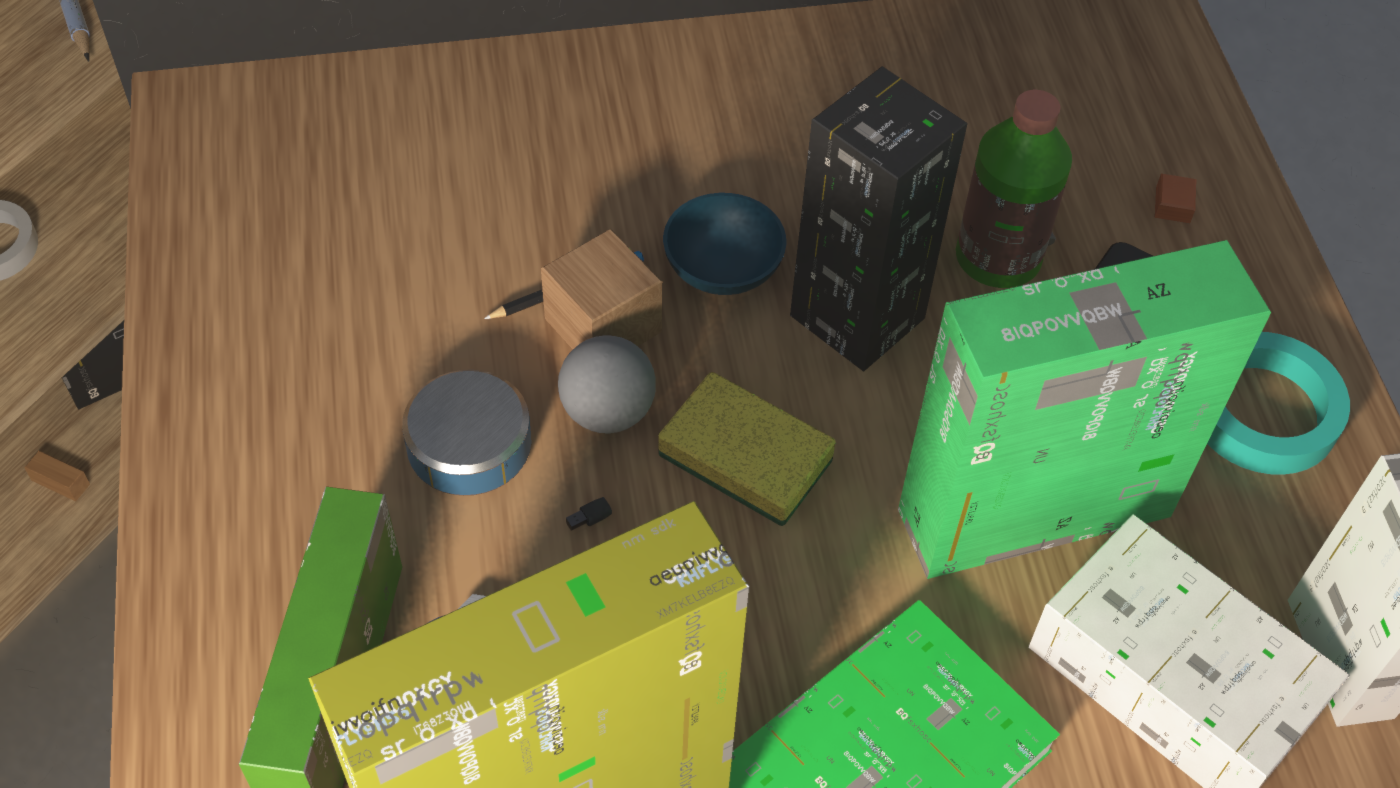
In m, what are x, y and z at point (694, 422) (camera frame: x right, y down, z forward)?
(-0.004, 0.019, 1.154)

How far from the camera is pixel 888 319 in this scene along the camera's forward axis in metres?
1.186

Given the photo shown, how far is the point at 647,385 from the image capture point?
114.3 centimetres

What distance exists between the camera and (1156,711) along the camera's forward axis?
102.6 centimetres

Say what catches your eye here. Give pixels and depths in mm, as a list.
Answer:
- sponge (746, 448): 1143 mm

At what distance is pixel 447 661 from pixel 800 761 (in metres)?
0.342

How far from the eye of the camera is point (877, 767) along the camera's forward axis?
1.015 m

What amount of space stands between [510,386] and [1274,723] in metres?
0.531

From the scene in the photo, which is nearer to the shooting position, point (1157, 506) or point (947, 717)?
point (947, 717)

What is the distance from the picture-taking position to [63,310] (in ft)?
6.206

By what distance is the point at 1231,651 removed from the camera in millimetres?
1028

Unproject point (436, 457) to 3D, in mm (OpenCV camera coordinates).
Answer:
(-174, 42, 1122)

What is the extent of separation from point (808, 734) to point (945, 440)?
0.195m

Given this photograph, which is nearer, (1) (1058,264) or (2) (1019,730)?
(2) (1019,730)

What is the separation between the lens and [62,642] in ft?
6.553

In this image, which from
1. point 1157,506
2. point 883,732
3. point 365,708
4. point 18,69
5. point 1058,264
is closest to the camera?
point 365,708

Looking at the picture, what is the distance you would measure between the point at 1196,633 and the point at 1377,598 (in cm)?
10.5

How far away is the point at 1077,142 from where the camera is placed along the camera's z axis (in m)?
1.348
